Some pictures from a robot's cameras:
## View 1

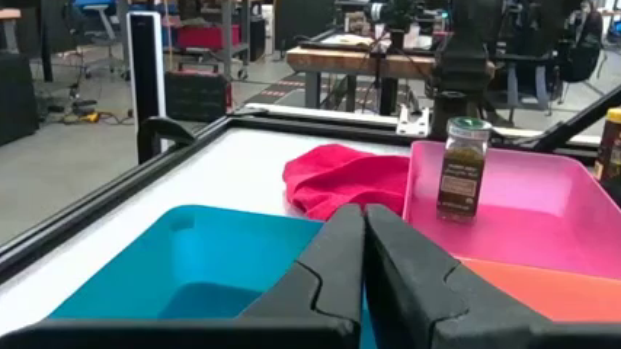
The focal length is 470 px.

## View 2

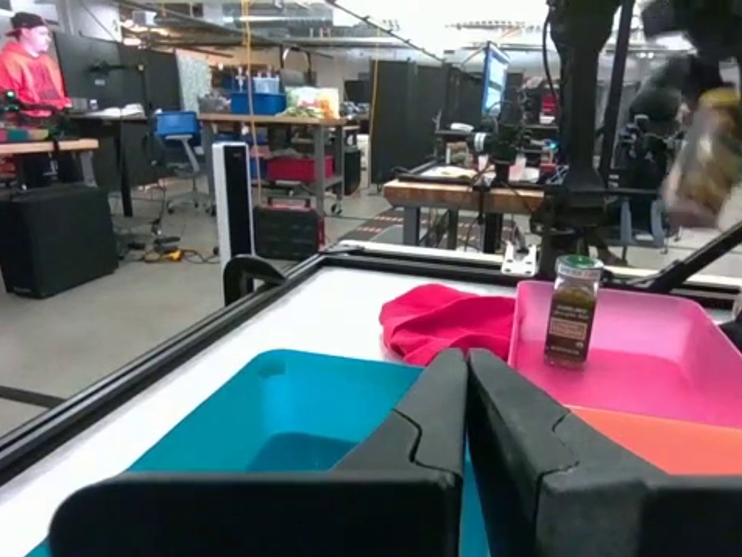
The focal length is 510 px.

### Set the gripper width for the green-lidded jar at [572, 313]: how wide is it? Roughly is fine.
4 cm

